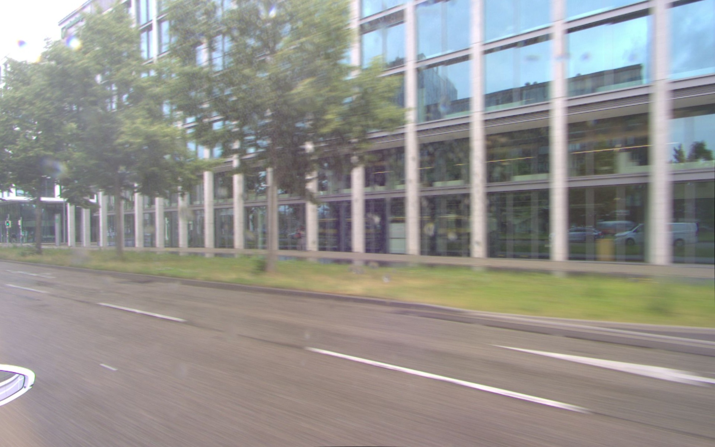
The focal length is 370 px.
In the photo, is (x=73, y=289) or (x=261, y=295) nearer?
(x=261, y=295)

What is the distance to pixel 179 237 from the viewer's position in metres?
36.8

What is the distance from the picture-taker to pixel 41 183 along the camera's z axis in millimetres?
22712

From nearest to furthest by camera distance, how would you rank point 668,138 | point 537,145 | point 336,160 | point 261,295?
1. point 261,295
2. point 336,160
3. point 668,138
4. point 537,145

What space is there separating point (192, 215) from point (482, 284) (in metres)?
32.0

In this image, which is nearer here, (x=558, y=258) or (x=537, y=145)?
(x=558, y=258)

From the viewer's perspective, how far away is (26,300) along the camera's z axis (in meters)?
8.06

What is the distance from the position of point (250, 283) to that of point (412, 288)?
4472mm

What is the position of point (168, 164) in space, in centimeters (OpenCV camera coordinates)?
(-853, -285, 1645)

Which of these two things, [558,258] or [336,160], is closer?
[336,160]

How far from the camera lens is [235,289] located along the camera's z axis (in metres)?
10.1

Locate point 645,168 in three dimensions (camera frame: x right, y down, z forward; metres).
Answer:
(14.34, -2.94, 18.21)

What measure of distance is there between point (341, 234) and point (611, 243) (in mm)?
17059

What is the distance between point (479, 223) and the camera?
19085 millimetres

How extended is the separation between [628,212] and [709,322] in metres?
13.5

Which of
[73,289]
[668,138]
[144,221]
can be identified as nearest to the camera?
[73,289]

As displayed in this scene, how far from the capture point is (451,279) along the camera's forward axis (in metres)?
10.4

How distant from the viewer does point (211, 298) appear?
27.7 ft

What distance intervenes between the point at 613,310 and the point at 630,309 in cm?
33

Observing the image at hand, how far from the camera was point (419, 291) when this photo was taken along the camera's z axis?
8877mm

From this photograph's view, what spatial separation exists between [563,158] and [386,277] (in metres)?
11.4

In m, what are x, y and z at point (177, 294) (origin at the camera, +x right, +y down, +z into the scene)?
(-4.48, 1.53, 9.06)

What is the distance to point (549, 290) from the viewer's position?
847 cm
